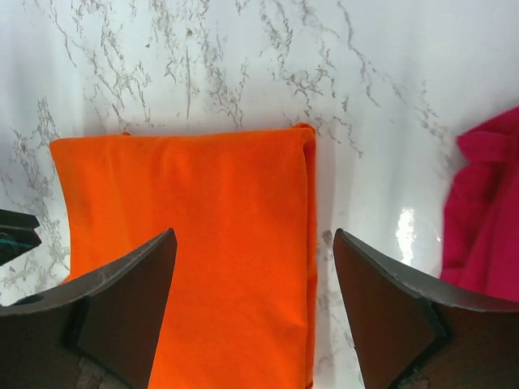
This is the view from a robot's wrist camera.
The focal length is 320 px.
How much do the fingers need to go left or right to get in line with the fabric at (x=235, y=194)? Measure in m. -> My estimate is 0.012 metres to the left.
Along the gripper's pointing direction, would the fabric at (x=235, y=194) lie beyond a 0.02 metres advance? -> Yes
